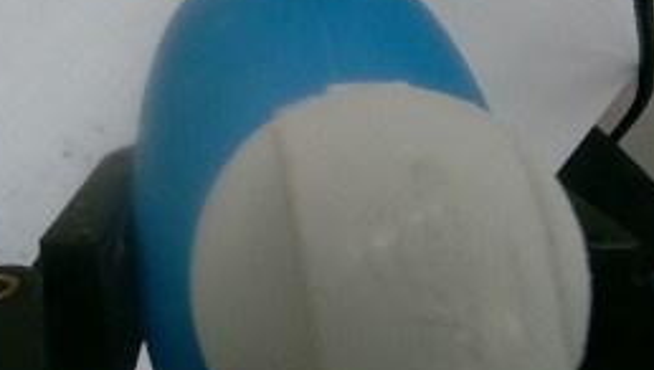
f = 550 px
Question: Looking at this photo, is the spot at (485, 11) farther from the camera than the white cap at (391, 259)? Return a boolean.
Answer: True

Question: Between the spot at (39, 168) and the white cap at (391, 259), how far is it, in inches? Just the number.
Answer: 16.1

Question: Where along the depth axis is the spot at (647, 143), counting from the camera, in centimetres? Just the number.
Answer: 122.1

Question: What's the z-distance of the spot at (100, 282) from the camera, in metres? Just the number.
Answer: 0.072

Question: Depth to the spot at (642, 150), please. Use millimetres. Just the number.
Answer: 1219

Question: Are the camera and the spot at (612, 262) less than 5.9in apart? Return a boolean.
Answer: True

